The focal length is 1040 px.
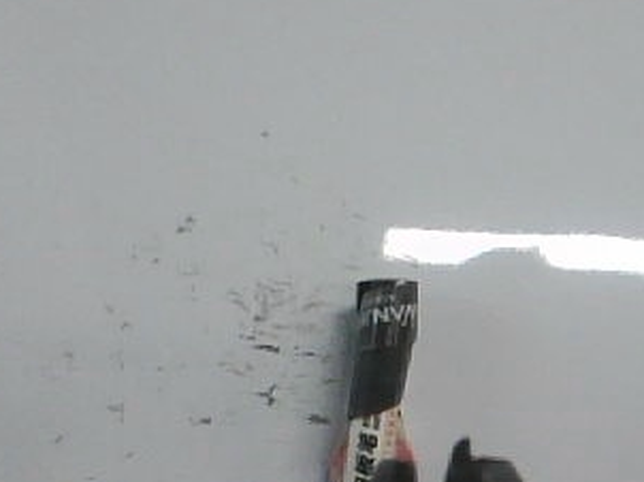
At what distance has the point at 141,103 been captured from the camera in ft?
1.229

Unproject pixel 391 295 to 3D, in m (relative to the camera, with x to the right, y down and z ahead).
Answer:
(0.023, 0.018, 0.348)

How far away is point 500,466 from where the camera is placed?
0.372 feet

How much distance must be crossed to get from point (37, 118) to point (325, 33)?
0.102 meters

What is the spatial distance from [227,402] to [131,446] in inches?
1.40

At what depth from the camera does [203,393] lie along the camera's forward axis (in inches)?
14.61

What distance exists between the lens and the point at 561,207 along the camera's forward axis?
1.233ft

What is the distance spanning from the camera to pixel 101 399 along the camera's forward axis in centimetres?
37.1

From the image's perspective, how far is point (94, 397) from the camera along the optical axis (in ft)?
1.216

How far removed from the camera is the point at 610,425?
1.234ft

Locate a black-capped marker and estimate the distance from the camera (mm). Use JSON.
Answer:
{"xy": [380, 367], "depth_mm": 345}

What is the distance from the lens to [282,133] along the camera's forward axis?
0.375 metres

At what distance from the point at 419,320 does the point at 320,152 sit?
69mm

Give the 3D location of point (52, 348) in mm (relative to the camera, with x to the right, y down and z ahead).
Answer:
(-91, 37, 371)

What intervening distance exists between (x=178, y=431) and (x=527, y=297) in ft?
0.436
